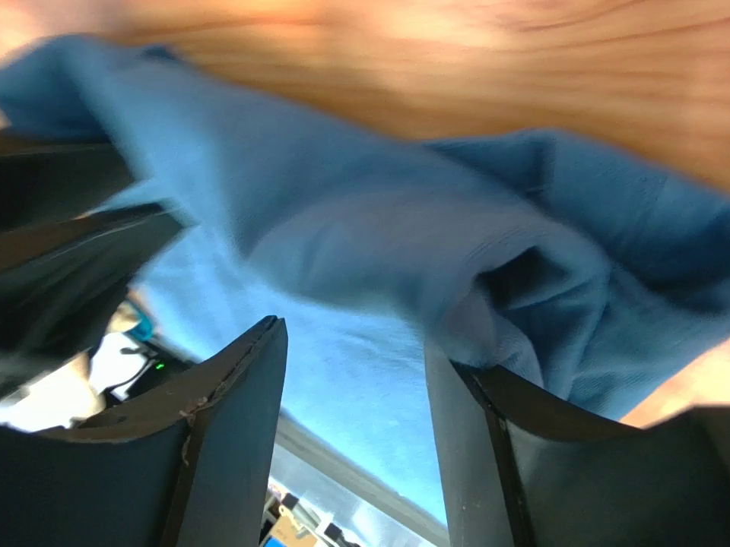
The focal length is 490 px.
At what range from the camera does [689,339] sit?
0.103 metres

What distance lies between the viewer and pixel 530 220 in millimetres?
98

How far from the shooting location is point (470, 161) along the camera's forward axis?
0.112 meters

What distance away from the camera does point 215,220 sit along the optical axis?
12.8 cm

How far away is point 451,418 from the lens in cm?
10.5

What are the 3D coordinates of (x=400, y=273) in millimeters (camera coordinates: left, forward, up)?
(-7, 100, 0)

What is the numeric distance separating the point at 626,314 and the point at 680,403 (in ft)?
0.177

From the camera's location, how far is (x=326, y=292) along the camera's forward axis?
4.38 inches

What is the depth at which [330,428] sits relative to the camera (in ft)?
0.708

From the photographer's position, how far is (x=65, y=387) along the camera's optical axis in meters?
0.469

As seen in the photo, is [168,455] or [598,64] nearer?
[168,455]

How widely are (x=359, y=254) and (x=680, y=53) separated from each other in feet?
0.217

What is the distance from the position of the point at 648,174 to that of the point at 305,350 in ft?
0.476

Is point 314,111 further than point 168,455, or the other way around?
point 314,111

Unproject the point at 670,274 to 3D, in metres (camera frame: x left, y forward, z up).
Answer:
(-0.062, 0.101, 0.000)

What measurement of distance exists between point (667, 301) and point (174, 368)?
0.585 m

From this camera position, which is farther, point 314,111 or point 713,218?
point 314,111

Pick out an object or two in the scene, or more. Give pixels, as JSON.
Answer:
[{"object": "shirt", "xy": [514, 263]}]
